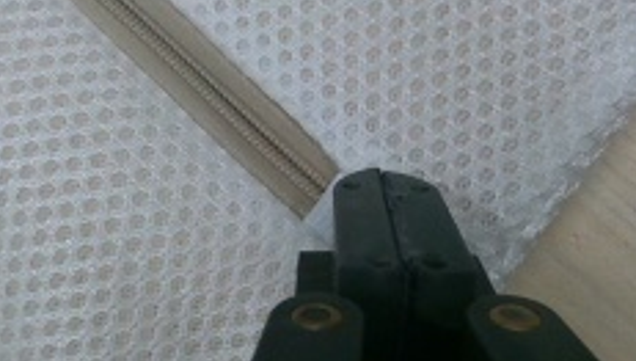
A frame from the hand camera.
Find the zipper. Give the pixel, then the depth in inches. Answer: (x=147, y=37), 4.5 inches
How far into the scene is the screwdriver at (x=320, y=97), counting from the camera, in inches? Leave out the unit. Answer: Not visible
